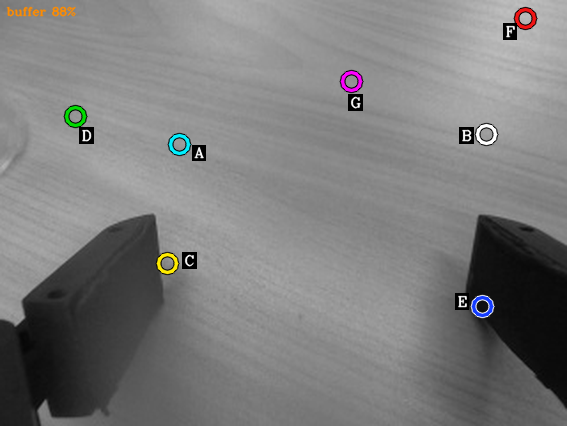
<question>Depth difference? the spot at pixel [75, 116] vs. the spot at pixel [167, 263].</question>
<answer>1.2in behind.</answer>
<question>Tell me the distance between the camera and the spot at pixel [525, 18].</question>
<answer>Approximately 6.9in.</answer>
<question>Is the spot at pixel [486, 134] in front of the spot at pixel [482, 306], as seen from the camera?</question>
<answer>No.</answer>
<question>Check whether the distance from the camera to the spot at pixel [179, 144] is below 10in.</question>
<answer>Yes.</answer>
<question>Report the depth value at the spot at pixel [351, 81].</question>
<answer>Maybe 6.3in.</answer>
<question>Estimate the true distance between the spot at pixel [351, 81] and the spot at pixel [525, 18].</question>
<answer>Approximately 3.6in.</answer>
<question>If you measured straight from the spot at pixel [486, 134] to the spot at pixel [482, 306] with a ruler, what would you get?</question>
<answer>They're about 3.1in apart.</answer>
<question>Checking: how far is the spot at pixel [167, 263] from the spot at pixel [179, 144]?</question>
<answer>I'd say 1.9in.</answer>
